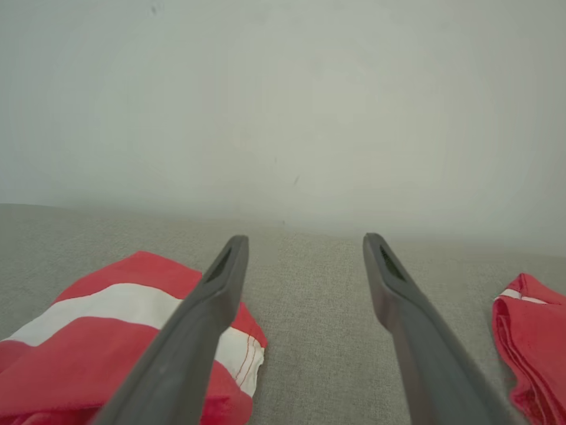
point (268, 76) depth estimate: 40.7 centimetres.
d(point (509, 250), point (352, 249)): 30.6 centimetres.
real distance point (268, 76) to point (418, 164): 24.2 centimetres.
